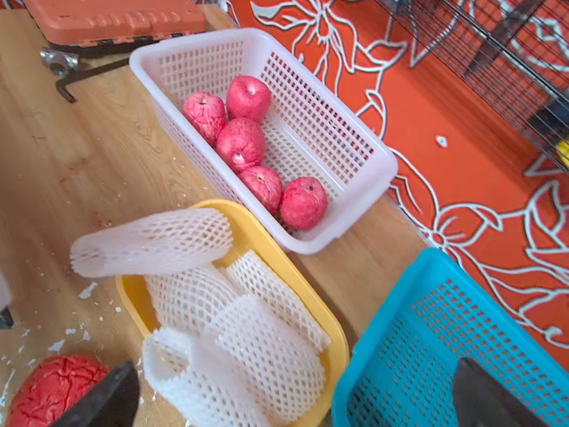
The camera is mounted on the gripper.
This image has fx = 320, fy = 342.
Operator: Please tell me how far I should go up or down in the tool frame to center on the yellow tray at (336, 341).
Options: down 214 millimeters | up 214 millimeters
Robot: down 214 millimeters
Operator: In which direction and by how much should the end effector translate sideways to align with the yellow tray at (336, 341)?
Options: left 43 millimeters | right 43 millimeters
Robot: right 43 millimeters
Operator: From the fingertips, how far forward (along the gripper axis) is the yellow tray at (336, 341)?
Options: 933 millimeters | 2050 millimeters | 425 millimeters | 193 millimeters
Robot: 193 millimeters
